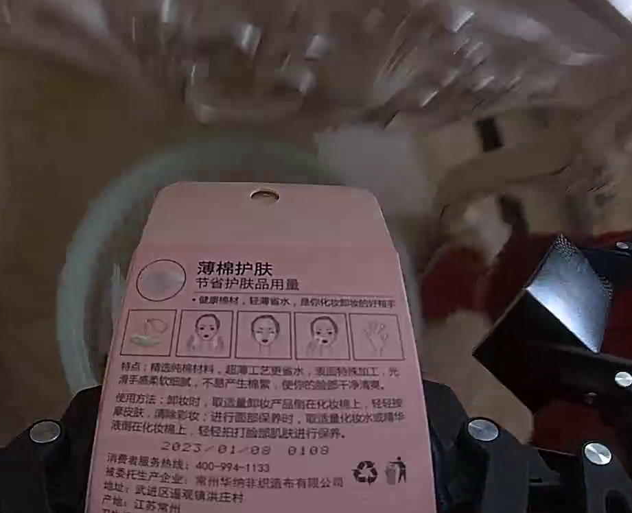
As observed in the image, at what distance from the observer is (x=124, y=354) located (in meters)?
0.077

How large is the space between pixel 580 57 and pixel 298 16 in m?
0.216

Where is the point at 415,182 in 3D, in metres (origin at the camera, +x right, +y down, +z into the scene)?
(0.176, -0.127, 0.716)

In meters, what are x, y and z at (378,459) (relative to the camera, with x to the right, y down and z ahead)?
(0.012, 0.037, 0.071)

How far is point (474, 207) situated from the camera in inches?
25.01

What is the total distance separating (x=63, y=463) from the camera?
0.213 ft

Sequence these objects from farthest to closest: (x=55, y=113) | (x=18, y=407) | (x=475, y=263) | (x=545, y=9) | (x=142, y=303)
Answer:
(x=475, y=263) > (x=55, y=113) > (x=18, y=407) > (x=545, y=9) > (x=142, y=303)

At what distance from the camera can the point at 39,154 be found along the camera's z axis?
0.440 meters

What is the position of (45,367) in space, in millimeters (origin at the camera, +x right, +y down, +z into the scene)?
(-309, 132, 403)

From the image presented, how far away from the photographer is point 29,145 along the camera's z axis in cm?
43.6

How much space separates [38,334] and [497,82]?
1.705 ft

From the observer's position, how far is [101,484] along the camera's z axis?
5.9 cm

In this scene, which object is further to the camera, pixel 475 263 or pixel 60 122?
pixel 475 263

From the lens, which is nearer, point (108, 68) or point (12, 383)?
point (108, 68)

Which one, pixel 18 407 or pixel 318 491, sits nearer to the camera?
pixel 318 491

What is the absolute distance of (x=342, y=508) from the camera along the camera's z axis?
64mm

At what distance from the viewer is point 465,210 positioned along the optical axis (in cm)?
62.1

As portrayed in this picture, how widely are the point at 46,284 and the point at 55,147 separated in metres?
0.180

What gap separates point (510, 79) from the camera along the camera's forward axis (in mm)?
262

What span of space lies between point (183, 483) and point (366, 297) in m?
0.055

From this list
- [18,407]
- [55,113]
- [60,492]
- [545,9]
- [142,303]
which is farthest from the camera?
[55,113]

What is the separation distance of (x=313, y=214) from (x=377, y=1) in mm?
118
